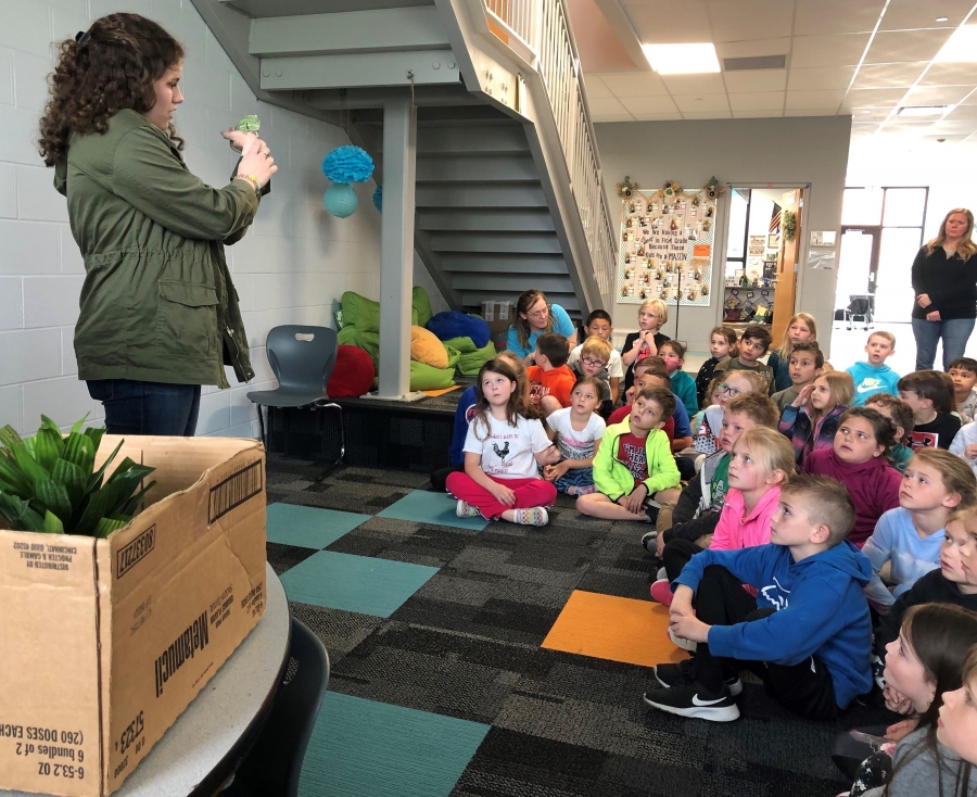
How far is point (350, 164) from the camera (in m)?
4.809
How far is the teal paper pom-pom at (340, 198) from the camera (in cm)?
490.2
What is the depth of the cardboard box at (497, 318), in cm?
683.2
